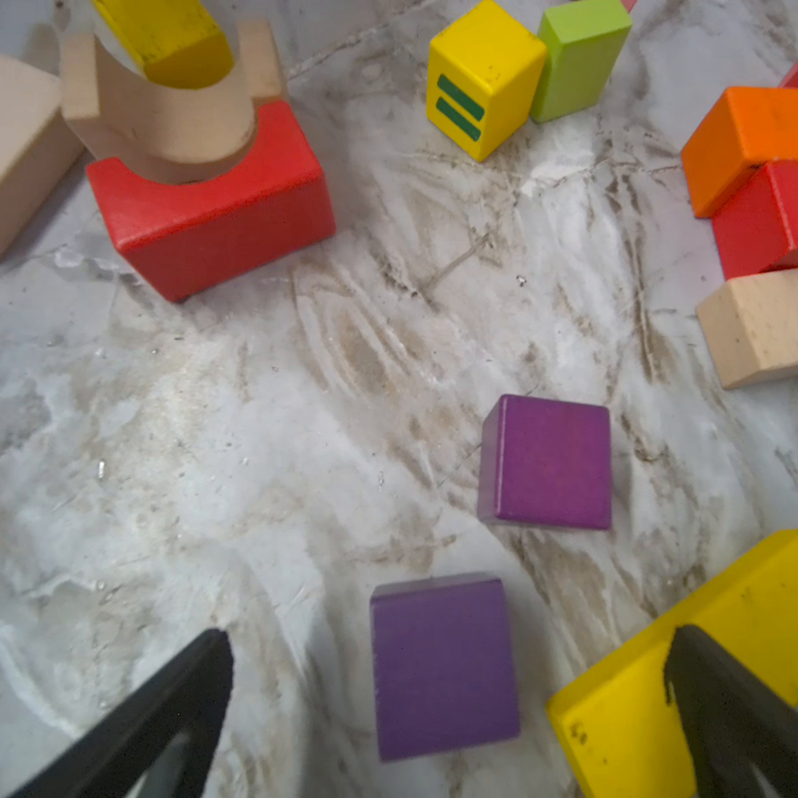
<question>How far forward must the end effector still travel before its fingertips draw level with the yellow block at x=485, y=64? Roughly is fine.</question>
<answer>109 millimeters</answer>
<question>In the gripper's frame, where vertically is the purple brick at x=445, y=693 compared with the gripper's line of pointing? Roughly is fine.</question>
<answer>down 7 millimeters</answer>
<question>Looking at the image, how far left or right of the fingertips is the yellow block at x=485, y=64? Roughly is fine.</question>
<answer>right 9 millimeters</answer>
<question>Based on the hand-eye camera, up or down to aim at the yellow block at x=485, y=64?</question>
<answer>up</answer>
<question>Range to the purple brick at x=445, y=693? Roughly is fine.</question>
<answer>94 millimeters</answer>
